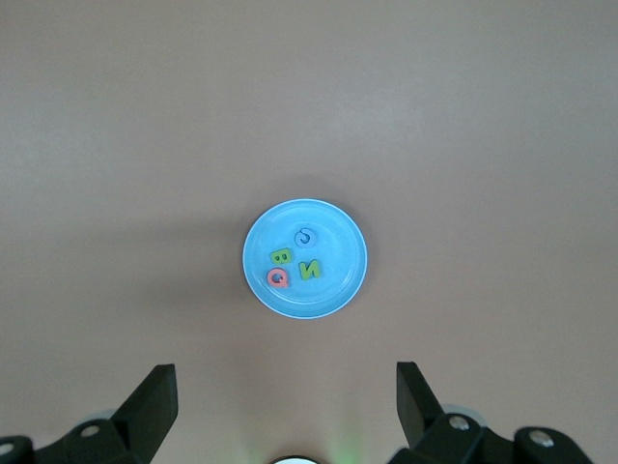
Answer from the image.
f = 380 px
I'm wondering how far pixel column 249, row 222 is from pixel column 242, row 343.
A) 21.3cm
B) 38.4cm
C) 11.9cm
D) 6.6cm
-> A
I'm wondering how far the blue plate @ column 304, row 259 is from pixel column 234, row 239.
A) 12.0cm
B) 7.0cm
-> A
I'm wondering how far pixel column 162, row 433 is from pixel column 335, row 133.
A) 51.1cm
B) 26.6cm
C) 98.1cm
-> A
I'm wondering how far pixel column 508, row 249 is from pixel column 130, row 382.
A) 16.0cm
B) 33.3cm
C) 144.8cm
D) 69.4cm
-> D
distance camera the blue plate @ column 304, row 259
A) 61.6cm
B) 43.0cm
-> A
